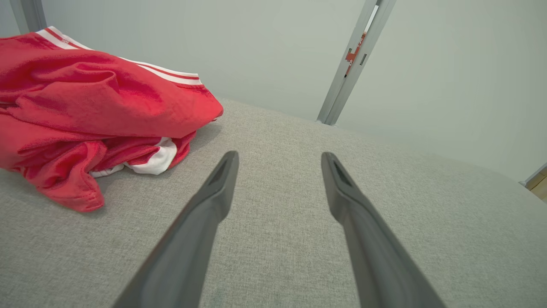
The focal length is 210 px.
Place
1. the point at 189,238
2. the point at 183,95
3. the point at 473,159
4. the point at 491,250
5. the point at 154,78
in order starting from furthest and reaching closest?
the point at 473,159, the point at 491,250, the point at 183,95, the point at 154,78, the point at 189,238

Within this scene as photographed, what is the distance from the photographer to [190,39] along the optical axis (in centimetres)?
64.9

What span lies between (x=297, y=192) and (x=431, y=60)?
68.1 cm

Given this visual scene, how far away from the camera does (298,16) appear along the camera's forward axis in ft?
1.96

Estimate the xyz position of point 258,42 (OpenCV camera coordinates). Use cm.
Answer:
(-4.3, -32.3, 64.1)

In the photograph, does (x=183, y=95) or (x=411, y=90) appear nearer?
(x=183, y=95)

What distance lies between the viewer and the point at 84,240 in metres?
0.17

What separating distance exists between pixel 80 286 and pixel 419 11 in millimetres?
852

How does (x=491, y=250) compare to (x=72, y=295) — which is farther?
(x=491, y=250)

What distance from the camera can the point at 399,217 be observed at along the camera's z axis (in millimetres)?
272

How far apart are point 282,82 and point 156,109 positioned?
1.809ft

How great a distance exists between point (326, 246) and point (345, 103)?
0.61m

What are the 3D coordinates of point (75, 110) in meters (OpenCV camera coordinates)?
(-0.164, -0.031, 0.167)

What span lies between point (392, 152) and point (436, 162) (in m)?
0.13

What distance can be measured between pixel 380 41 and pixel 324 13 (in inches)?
7.35

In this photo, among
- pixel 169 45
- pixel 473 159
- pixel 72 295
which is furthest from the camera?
pixel 473 159

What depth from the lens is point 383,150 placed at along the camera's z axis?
427mm

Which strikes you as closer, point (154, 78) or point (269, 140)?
point (154, 78)

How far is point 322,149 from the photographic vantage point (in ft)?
1.19

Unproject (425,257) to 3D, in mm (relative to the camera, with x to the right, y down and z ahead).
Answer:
(175, 127, 232)

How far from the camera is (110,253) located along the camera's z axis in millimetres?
166

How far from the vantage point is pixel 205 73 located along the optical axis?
2.307 feet

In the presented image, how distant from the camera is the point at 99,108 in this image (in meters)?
0.17
